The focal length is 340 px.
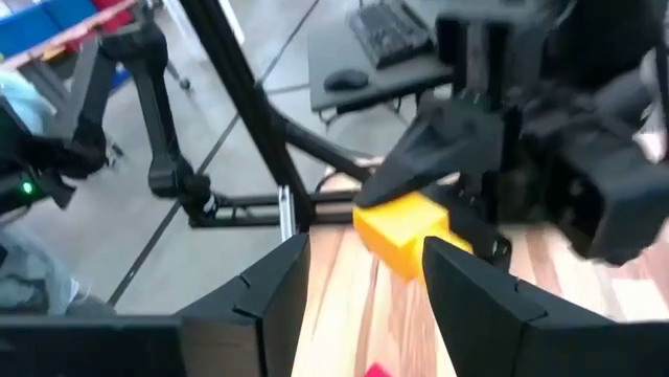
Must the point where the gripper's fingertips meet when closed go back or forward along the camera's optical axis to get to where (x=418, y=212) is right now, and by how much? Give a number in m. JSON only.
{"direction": "forward", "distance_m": 0.057}

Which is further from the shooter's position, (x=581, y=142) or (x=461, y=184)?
(x=461, y=184)

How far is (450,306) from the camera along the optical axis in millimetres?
85

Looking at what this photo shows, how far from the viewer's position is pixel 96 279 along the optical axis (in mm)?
2027

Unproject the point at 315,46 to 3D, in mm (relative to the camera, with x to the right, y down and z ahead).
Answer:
(-64, -477, 1127)

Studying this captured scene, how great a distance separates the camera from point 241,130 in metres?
2.86

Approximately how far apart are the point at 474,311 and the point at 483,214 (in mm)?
154

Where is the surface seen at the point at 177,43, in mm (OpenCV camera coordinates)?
(-2135, -1990, 4577)

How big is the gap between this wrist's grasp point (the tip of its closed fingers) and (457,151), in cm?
9.2

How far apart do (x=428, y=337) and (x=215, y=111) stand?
3.26 metres

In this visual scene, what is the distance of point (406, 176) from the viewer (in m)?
0.18

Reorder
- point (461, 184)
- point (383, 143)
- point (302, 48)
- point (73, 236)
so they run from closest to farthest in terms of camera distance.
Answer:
point (461, 184) → point (383, 143) → point (73, 236) → point (302, 48)

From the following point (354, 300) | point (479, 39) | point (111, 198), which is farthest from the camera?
point (111, 198)

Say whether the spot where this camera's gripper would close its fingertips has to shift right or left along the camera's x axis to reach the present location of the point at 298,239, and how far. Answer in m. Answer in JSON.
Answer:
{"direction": "left", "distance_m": 0.021}

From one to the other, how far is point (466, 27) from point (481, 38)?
11mm

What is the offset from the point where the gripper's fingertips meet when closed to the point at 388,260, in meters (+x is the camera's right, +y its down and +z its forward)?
(0.016, 0.016, 0.058)

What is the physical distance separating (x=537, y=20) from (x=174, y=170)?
0.61 metres

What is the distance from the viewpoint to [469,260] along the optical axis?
8.5 centimetres

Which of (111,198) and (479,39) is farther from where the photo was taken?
(111,198)

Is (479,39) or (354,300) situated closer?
(479,39)

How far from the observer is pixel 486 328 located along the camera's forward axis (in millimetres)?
70

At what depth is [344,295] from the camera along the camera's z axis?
529mm

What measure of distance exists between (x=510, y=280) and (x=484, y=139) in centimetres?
11.1

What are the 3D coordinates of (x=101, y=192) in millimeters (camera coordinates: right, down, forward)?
(-1931, 16, 2795)

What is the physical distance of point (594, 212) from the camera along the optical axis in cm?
16.2

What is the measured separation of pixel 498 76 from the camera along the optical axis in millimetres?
170
